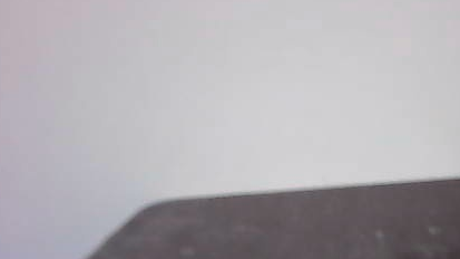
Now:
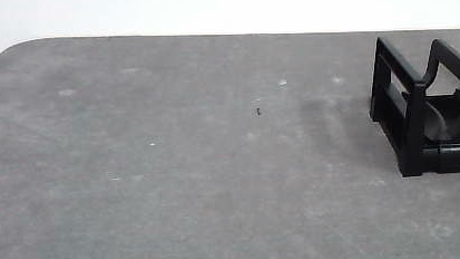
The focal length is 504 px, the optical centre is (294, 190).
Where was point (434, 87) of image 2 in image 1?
out of view
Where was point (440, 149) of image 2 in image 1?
out of view
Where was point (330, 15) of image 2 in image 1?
[421, 164]
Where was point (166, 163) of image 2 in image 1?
out of view
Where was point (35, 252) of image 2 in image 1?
out of view
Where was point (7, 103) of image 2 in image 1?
out of view
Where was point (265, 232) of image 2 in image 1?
out of view
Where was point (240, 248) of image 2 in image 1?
out of view
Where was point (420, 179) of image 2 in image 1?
out of view
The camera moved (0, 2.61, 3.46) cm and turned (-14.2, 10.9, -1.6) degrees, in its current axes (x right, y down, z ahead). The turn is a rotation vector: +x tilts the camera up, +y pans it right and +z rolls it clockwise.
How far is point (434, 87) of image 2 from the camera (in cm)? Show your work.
In image 1: out of view, so can't triangulate
Depth by eye: about 55.9 cm
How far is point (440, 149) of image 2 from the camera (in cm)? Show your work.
In image 1: out of view, so can't triangulate
Depth by eye: about 40.8 cm
